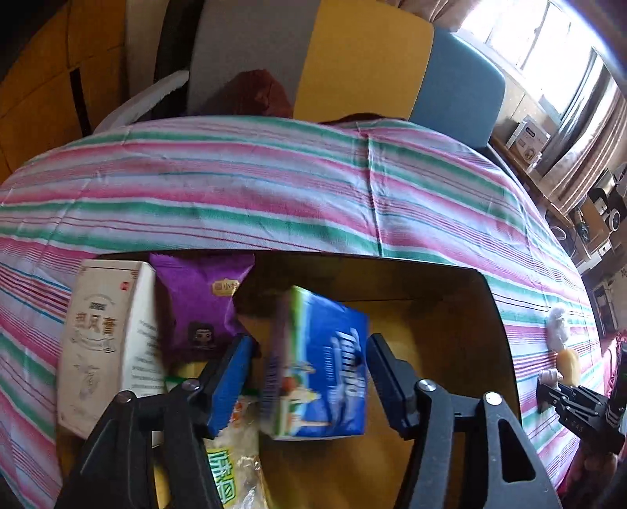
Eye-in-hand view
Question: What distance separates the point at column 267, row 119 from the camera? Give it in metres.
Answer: 0.285 m

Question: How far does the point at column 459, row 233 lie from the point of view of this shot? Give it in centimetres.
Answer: 26.1 cm

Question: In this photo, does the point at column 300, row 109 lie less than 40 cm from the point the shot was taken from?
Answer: No

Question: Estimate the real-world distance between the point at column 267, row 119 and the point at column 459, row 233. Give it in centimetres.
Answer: 30.0 cm

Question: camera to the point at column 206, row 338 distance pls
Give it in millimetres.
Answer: 112 mm

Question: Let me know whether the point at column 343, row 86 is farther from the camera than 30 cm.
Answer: Yes

